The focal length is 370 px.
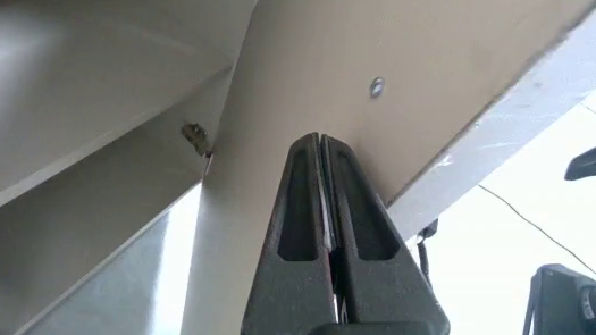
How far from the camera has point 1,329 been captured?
0.446m

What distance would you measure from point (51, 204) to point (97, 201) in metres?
0.063

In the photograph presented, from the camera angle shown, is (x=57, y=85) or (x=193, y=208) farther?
(x=193, y=208)

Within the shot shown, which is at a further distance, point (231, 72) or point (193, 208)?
point (193, 208)

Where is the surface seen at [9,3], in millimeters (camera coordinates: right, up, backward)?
(-335, 190, -419)

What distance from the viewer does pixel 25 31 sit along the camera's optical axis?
0.400 m

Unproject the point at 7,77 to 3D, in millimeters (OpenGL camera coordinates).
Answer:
(-283, 87, -351)

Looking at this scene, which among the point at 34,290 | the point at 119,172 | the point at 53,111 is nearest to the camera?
the point at 53,111

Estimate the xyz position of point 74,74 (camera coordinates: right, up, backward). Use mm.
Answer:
(-241, 100, -391)

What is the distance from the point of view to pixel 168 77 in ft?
1.485

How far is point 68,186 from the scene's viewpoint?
594 mm

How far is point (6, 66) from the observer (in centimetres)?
35.9

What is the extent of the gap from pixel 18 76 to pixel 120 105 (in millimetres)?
96

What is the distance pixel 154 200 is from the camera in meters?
0.637

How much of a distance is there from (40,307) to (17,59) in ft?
1.038

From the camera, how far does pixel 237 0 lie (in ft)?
1.541

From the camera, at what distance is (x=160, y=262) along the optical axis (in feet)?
2.251

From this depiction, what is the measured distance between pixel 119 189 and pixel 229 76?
0.284 metres

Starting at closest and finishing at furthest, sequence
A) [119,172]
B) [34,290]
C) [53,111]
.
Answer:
[53,111] → [34,290] → [119,172]

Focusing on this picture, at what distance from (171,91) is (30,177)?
18.7 cm

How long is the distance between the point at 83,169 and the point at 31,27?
0.914ft

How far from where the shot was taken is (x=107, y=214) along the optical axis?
58.9 cm

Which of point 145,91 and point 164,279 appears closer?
point 145,91
